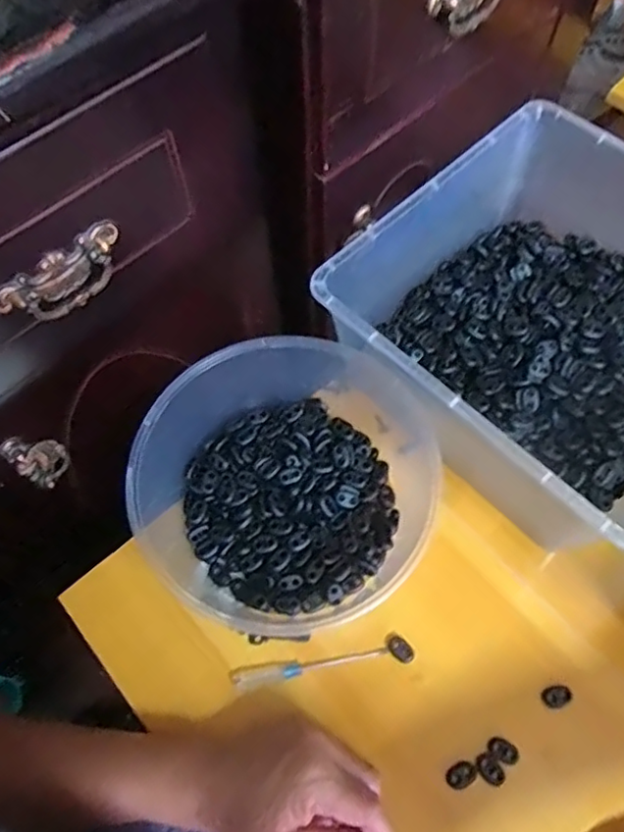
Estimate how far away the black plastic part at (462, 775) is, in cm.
44.2
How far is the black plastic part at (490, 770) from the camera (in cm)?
44.0
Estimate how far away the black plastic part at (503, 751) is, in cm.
44.8
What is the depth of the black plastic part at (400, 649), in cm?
47.9
